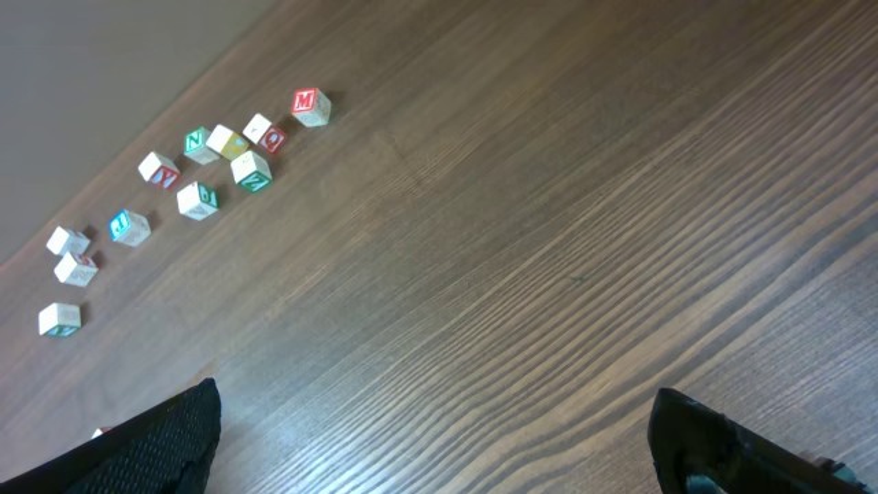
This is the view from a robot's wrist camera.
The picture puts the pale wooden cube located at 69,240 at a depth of 579 millimeters.
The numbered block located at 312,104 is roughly 44 millimeters across.
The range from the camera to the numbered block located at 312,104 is 495 millimeters.
